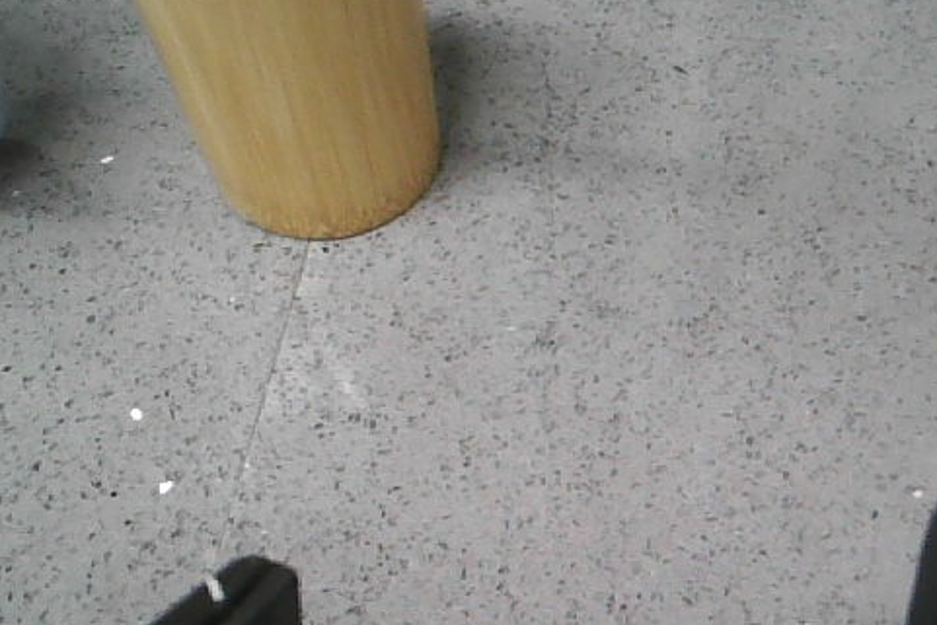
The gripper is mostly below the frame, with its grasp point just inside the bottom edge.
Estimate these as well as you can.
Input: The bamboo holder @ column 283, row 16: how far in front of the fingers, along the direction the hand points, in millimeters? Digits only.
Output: 165
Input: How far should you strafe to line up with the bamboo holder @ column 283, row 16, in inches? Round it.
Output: left: 3
